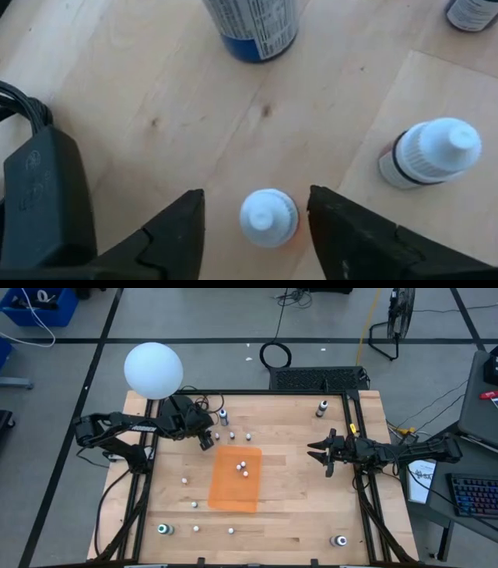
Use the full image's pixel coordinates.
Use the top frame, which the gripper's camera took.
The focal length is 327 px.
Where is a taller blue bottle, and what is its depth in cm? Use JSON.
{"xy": [244, 0], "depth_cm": 10.0}
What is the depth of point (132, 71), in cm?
15.7
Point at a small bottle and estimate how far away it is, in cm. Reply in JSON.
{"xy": [268, 219], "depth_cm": 9.0}
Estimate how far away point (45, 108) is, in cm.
15.8
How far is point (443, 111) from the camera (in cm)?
12.1
